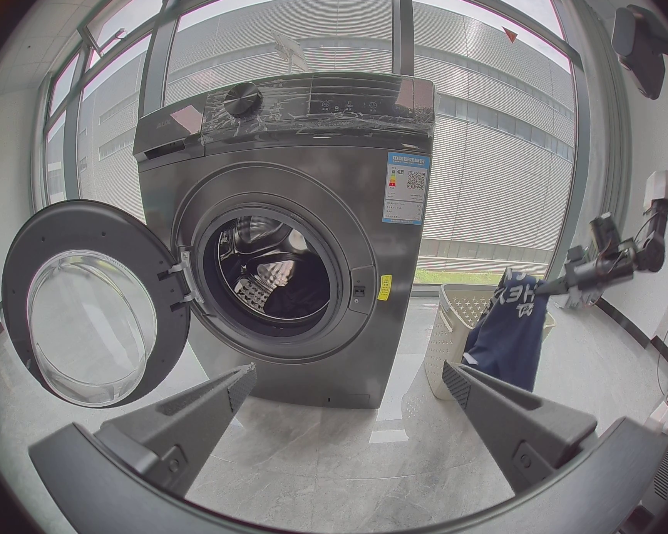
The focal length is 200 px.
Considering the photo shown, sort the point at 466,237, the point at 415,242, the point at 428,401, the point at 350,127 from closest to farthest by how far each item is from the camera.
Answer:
the point at 350,127 < the point at 415,242 < the point at 428,401 < the point at 466,237

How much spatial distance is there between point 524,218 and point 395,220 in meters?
1.38

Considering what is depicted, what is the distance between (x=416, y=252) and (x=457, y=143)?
99.4 cm

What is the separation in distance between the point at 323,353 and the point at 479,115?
1372mm

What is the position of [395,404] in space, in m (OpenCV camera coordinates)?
(0.201, 0.463, 0.573)

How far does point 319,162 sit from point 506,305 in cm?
45.4

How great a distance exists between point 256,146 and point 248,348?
1.505 feet

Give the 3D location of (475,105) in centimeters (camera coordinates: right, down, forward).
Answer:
(76.7, -89.8, 74.7)

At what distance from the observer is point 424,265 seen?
1.18 m

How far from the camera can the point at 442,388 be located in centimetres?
54.5

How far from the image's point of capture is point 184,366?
66.1 centimetres

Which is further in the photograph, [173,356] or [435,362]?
[435,362]

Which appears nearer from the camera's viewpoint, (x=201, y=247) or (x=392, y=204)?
(x=392, y=204)

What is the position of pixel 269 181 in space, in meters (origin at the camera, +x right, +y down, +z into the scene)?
(-0.106, -0.138, 0.303)

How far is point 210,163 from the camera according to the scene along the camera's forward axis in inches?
11.39

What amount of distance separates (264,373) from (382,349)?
33.4cm

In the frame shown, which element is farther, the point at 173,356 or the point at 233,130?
the point at 173,356

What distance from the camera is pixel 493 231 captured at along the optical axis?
104.5 centimetres

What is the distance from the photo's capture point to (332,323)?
41.0cm

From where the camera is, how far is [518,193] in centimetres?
91.9

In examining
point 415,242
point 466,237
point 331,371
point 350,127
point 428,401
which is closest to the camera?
point 350,127

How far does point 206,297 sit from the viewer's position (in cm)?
42.4

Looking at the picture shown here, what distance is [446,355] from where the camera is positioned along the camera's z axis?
0.52m
